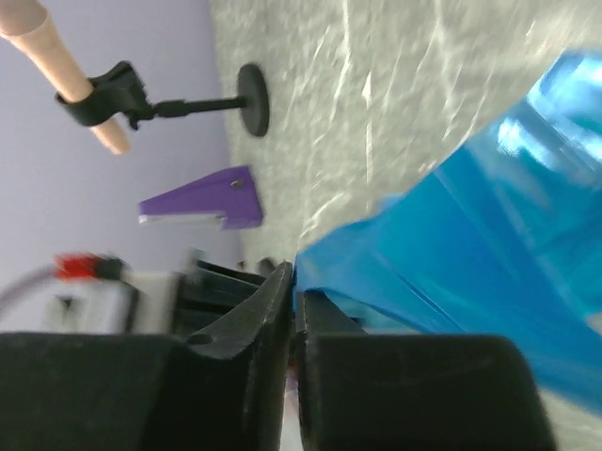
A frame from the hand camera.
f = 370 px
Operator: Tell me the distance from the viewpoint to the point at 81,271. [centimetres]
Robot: 21.5 centimetres
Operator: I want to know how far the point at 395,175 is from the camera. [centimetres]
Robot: 31.5 centimetres
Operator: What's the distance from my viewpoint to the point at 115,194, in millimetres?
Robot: 749 millimetres
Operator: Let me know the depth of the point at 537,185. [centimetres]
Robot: 20.1 centimetres
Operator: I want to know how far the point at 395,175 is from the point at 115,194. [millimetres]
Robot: 638 millimetres
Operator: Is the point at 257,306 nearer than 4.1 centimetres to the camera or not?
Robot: no
